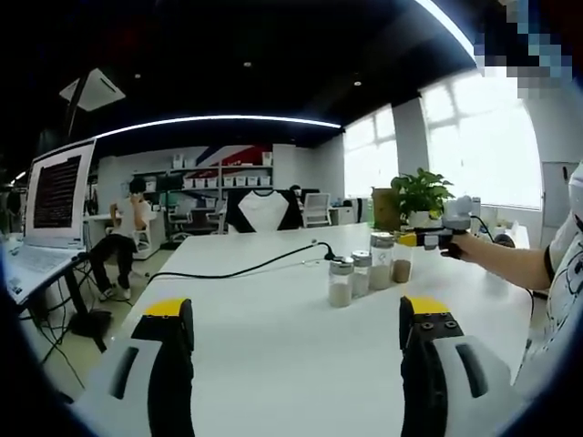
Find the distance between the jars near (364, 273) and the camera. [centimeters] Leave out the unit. 35.8
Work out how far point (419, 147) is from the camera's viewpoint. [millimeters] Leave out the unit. 2340
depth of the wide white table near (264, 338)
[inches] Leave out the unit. 9.5
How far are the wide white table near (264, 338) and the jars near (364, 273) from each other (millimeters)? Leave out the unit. 228
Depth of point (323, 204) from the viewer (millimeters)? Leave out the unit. 3196
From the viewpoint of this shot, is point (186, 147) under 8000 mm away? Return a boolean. True
